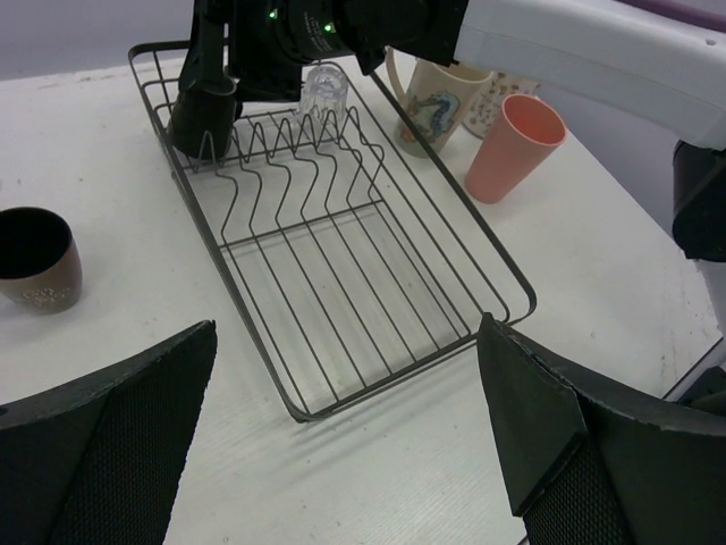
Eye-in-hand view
> Say which is nearer to the lens: the surface at (x=616, y=259) or the brown mug at pixel (x=34, y=261).
the brown mug at pixel (x=34, y=261)
> Please report the distance between the lens and the pink tumbler at pixel (x=514, y=148).
roughly 52.9 centimetres
> Depth estimate for the cream printed mug at pixel (x=435, y=108), please.
roughly 55.3 centimetres
> Can you see whether the surface at (x=458, y=501) or the surface at (x=554, y=165) is farther from the camera?
the surface at (x=554, y=165)
> ok so the surface at (x=33, y=516) and the surface at (x=51, y=116), which one is further away from the camera in this shot
the surface at (x=51, y=116)
> Please report the distance between the lens and the surface at (x=525, y=149).
roughly 52.2 centimetres
